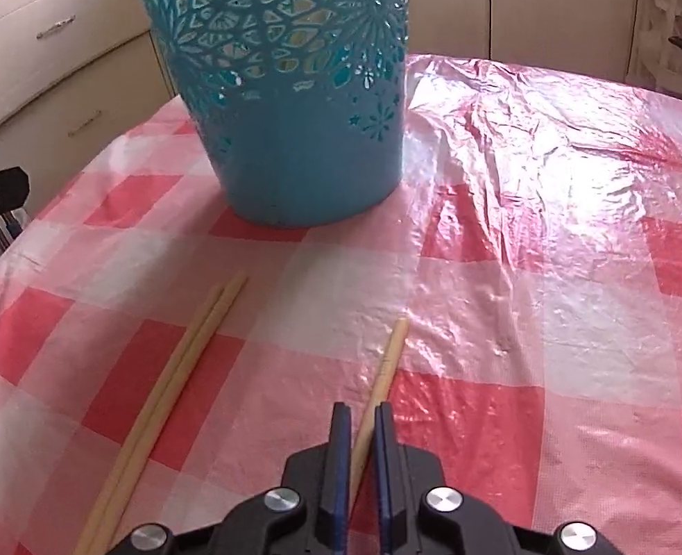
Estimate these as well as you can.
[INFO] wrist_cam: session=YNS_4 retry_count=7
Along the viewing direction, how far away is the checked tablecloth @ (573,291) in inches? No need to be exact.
It's roughly 6 in from the lens.
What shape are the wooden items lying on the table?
They are long, thin, straight rods.
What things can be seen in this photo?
Container, wooden sticks, tablecloth, gripper, drawers
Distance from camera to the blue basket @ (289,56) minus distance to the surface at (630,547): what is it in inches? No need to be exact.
2 in, approximately.
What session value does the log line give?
The log line gives the session as YNS_4.
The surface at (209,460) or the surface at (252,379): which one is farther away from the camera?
The surface at (252,379) is the more distant one.
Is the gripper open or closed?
The gripper looks nearly closed, with only a narrow gap between its fingers.
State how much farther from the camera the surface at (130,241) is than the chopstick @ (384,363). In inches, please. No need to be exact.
Depth difference is 3 in.
